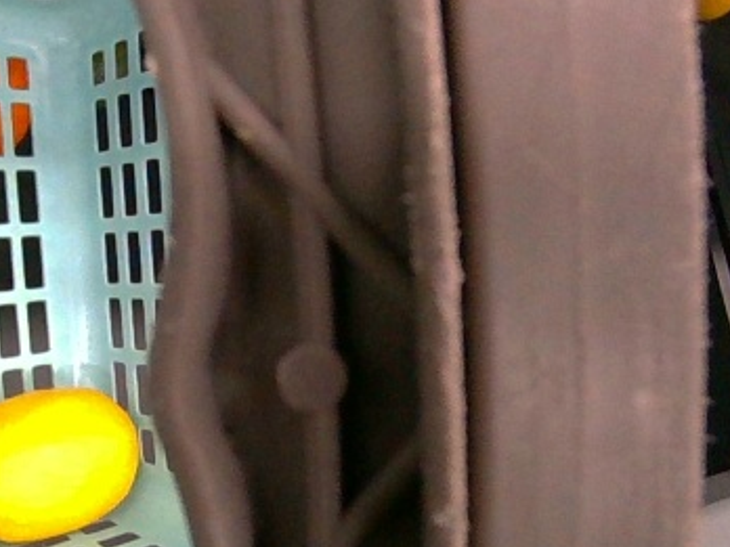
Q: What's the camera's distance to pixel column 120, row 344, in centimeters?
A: Approx. 32.9 cm
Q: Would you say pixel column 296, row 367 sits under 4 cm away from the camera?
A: No
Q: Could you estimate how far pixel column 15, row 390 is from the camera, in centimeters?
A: Approx. 32.0 cm
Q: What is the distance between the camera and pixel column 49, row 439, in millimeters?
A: Approx. 285 mm
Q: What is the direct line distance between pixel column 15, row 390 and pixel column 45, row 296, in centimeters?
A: Approx. 4.0 cm
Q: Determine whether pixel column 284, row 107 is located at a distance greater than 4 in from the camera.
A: No
